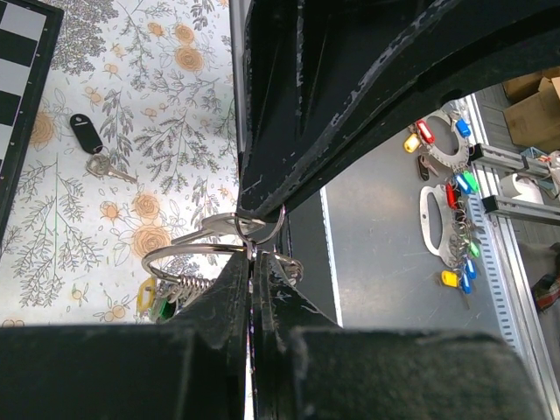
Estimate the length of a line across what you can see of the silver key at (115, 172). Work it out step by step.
Actual size: about 5.3 cm
Endpoints: (88, 159), (134, 182)
Apparent size = sqrt((134 - 88)^2 + (182 - 159)^2) = 51 px
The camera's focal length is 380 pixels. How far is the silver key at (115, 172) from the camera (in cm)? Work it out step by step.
Distance from the camera = focal length * actual size / apparent size = 380 * 5.3 / 51 = 39.5 cm
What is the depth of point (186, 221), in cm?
43.1
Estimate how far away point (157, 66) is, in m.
0.477
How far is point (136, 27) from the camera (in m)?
0.481
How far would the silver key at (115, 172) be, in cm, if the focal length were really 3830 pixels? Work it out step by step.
Distance from the camera = focal length * actual size / apparent size = 3830 * 5.3 / 51 = 398.0 cm
